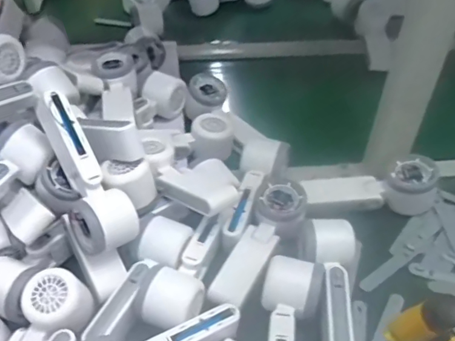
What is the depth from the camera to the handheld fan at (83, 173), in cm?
48.1
